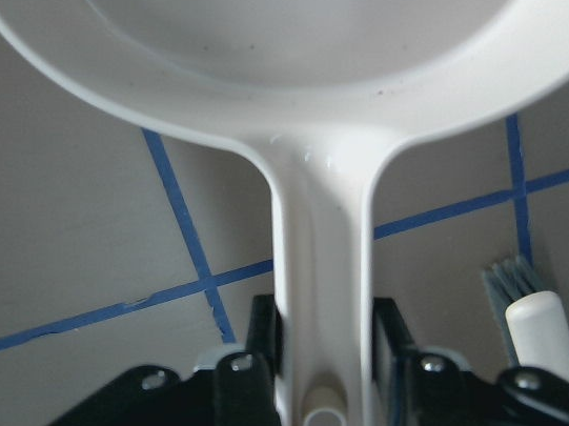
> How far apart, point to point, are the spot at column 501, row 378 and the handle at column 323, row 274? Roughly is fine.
Around 0.06m, point to point.
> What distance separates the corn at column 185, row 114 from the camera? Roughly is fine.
I can't find the corn in this picture.
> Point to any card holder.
This photo doesn't show any card holder.
